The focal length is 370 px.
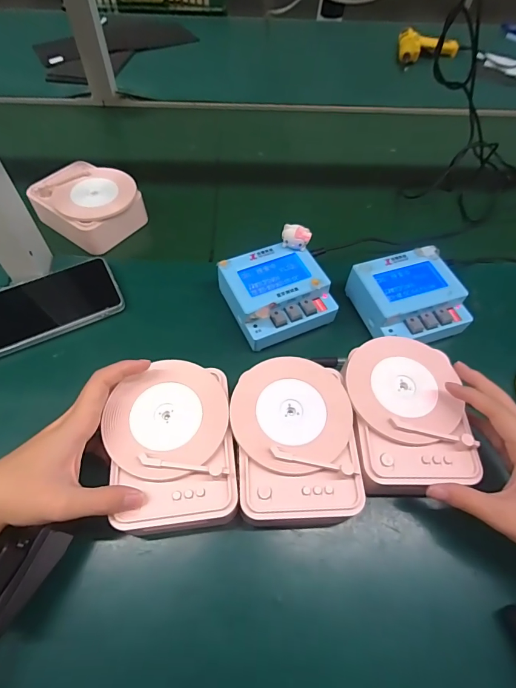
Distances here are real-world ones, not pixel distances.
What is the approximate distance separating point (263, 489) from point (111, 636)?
15.3 cm

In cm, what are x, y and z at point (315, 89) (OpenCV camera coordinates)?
(12.8, -56.3, 82.8)

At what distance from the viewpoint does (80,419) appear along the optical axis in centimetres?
28.1

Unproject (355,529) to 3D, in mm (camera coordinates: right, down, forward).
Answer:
(81, 155, 314)

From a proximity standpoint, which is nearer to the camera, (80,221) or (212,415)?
(212,415)

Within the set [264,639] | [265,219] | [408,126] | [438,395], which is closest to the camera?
[264,639]

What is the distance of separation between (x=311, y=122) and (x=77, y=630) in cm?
71.8

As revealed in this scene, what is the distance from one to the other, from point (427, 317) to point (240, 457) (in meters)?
0.242

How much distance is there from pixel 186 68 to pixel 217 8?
39.9cm

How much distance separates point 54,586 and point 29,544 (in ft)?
0.195

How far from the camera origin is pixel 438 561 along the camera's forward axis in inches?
11.98

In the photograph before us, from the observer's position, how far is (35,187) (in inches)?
18.54

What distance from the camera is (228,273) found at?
39.8cm

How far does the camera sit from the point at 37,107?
25.31 inches

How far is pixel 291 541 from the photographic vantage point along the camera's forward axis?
1.025 feet

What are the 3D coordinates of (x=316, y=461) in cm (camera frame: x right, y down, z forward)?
(4.6, 9.2, 29.5)

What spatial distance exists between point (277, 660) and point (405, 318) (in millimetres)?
317

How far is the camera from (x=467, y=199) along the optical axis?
56.2cm

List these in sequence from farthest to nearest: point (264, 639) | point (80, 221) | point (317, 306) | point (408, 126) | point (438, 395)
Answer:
1. point (408, 126)
2. point (80, 221)
3. point (317, 306)
4. point (438, 395)
5. point (264, 639)

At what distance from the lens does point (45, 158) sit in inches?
27.02

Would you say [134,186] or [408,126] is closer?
[134,186]

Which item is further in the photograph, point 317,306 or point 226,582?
point 317,306

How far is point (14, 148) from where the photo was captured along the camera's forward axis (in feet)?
2.117
